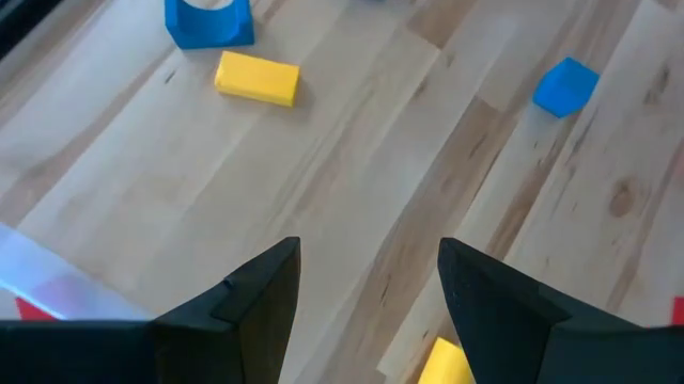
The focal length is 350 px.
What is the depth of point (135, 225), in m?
0.25
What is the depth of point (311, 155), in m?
0.27
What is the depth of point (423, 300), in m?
0.26
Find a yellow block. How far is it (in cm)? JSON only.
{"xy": [260, 79], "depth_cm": 26.5}
